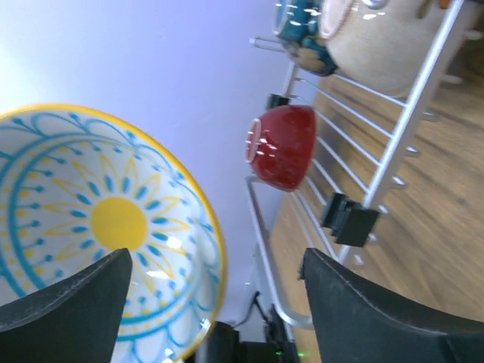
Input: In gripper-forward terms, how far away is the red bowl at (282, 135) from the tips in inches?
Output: 9.9
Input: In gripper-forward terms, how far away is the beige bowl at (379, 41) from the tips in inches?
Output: 5.2
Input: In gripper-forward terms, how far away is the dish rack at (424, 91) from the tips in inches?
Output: 3.8
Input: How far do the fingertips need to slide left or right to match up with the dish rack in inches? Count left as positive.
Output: -4.7
